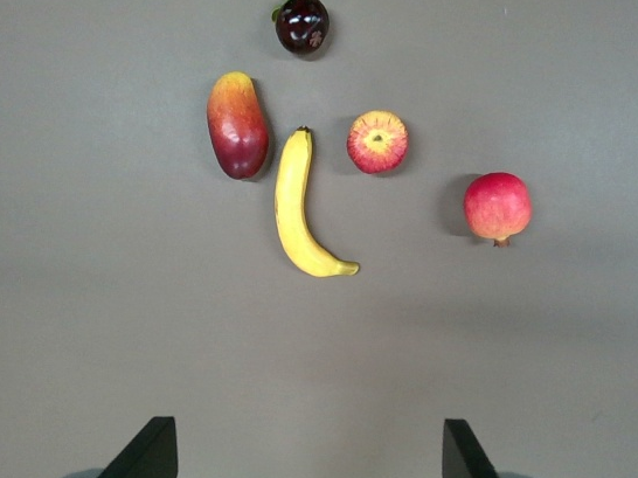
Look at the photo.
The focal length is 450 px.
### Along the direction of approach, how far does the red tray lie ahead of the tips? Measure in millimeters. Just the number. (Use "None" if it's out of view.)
None

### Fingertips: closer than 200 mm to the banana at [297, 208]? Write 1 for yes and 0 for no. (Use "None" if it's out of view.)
0

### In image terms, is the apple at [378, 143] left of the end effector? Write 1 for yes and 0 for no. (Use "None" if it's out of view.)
0

